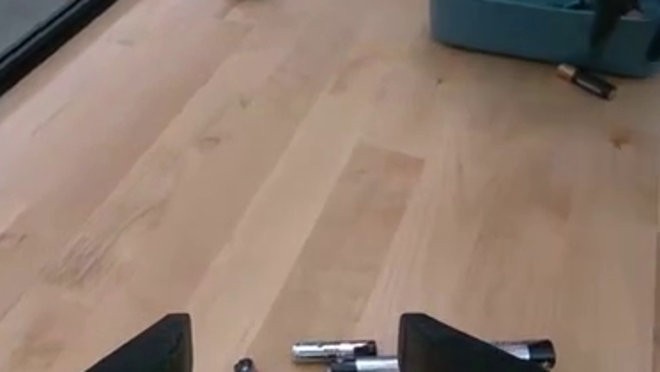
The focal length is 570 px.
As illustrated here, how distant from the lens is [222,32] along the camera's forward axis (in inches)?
21.28

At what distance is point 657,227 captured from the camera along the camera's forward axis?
14.46 inches

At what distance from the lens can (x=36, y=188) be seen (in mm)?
383

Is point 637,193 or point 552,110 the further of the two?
point 552,110

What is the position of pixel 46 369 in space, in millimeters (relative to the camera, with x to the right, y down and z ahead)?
(-151, 97, 280)

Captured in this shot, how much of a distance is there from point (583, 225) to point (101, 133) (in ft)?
1.112

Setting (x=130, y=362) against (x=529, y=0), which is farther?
(x=529, y=0)

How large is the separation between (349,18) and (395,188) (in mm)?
231

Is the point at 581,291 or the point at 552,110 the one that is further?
the point at 552,110

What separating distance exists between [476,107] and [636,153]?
108 mm

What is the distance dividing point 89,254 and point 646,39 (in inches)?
16.20

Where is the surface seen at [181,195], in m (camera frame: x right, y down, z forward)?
(-0.101, 0.006, 0.379)

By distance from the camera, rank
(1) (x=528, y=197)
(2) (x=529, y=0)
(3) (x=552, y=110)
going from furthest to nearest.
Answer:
(2) (x=529, y=0), (3) (x=552, y=110), (1) (x=528, y=197)

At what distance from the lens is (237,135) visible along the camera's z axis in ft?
1.406

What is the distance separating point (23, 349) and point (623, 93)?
0.452 metres

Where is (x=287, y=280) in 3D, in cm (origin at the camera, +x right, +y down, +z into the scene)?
(-2.5, 5.5, 32.9)

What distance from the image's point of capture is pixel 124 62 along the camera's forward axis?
503 mm

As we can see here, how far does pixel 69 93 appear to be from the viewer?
471 millimetres

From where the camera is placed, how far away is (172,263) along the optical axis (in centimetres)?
33.7

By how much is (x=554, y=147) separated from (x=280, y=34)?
25.5 cm

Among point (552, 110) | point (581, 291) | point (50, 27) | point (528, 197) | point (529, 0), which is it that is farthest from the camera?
point (529, 0)

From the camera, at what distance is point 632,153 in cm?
41.9

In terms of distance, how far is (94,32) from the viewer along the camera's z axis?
0.544 meters
